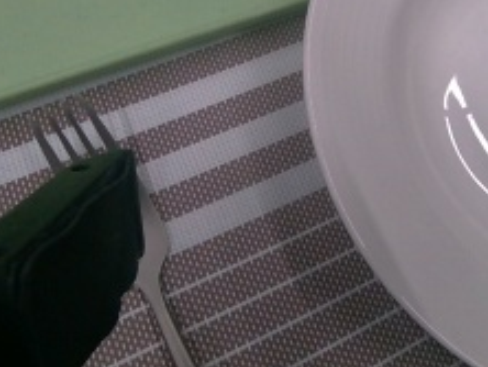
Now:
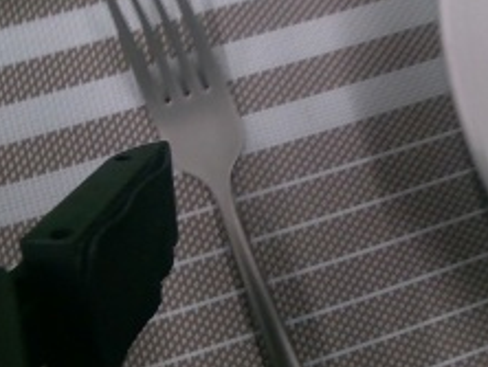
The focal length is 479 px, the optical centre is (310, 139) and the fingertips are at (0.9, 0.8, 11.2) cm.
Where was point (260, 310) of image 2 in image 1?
out of view
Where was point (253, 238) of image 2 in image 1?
[184, 329]
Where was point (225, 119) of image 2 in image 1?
[151, 227]
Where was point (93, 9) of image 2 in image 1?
[28, 147]
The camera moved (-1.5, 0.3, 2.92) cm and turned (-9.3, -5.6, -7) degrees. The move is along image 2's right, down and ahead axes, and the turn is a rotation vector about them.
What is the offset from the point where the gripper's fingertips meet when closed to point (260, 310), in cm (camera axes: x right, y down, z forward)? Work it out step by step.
In image 1: out of view, so can't triangulate
Estimated depth ≈ 13.6 cm
Right of the camera = (x - centre x) × depth / focal length = (260 - 310) × 13.6 / 479 = -1.4 cm
Down from the camera = (y - centre y) × depth / focal length = (310 - 139) × 13.6 / 479 = 4.9 cm
From the fingertips = (right, down, depth) - fingertips = (-1.4, 4.9, 13.6) - (0.9, 0.8, 11.2) = (-2.3, 4.1, 2.4) cm
Would the fingertips close on that exact spot? no
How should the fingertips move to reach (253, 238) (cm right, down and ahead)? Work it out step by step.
In image 1: (184, 329)
Lens distortion: small
Without the rotation = (184, 329) rotated by (9.3, 5.6, 7) degrees = (221, 228)
Parallax in x = 221 - 253 = -32 px
Pixels from centre = 221 - 310 = -89 px
Depth = (focal length × move right - pixels from centre × move ahead) / parallax = (479 × (-1.5) - (-89) × 2.92) / (-32) = (-718.5 - (-259.88)) / (-32) = -458.62 / (-32) = 14.3 cm
Right of the camera = (x - centre x) × depth / focal length = (253 - 310) × 14.3 / 479 = -1.7 cm
Down from the camera = (y - centre y) × depth / focal length = (238 - 139) × 14.3 / 479 = 3.0 cm
From the fingertips = (right, down, depth) - fingertips = (-1.7, 3.0, 14.3) - (0.9, 0.8, 11.2) = (-2.6, 2.2, 3.1) cm
Would the fingertips close on that exact spot? no
